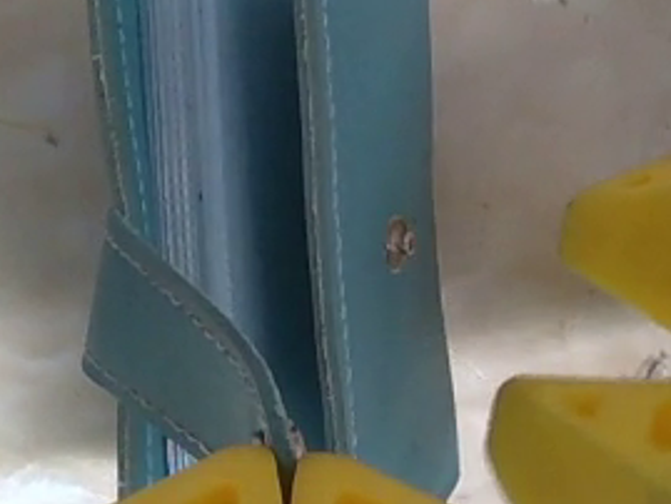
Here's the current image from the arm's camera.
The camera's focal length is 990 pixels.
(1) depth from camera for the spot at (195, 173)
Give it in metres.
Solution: 0.128 m.
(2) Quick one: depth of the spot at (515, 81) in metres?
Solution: 0.211 m.
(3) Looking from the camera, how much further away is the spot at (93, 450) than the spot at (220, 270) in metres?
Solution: 0.051 m.
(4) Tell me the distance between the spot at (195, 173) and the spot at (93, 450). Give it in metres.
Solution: 0.072 m.
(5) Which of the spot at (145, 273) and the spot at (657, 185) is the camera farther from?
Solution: The spot at (657, 185).
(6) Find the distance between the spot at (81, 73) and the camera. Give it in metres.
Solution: 0.169 m.
